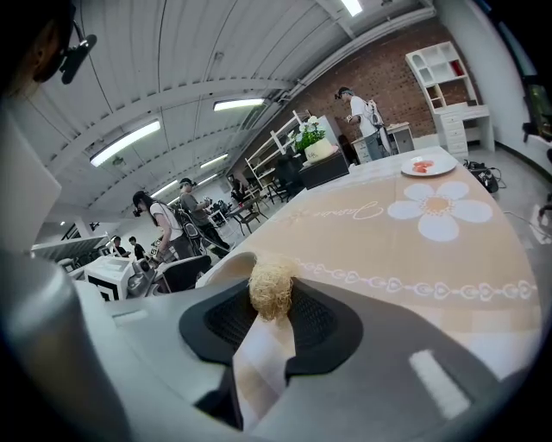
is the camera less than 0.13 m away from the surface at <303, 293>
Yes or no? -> yes
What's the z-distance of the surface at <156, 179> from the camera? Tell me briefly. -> Maybe 3.19 m.
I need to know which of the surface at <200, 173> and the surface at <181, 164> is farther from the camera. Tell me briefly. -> Probably the surface at <200, 173>.
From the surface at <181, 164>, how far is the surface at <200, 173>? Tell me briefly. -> roughly 0.76 m
